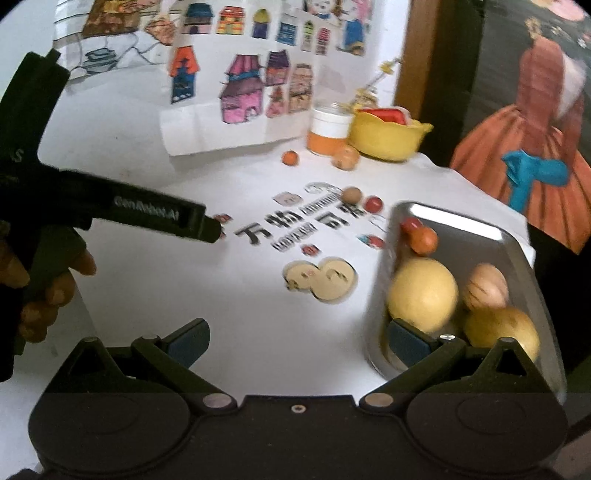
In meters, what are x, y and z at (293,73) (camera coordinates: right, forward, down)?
(-0.008, 0.408, -0.316)

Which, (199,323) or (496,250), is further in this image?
(496,250)

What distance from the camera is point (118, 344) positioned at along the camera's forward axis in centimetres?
16.4

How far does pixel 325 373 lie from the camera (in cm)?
17.4

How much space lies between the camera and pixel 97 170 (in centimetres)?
25.7

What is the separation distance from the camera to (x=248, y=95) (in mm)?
363

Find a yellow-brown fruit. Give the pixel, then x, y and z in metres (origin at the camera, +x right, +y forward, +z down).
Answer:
(502, 331), at (0.145, 0.152, 0.054)

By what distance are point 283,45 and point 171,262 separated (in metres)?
0.371

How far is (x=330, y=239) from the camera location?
0.298 m

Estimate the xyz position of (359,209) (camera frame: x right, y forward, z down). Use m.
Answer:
(0.083, 0.366, -0.062)

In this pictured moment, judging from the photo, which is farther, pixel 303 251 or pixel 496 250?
pixel 496 250

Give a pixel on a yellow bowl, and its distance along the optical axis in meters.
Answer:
(385,139), 0.503 meters

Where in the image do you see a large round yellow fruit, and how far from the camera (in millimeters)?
(422,294), 184 millimeters

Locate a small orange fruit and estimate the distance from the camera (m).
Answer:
(424, 239), 0.281 m

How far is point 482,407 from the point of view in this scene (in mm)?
45

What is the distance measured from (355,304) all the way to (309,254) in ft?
0.239

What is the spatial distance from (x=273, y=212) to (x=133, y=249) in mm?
167

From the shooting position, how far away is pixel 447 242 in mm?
324

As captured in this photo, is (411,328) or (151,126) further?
(151,126)

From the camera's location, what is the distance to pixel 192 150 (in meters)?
0.336

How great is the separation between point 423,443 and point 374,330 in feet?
0.537

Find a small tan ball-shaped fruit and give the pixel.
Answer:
(351,195)

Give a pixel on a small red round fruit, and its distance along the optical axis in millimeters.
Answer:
(373, 204), 353 millimeters
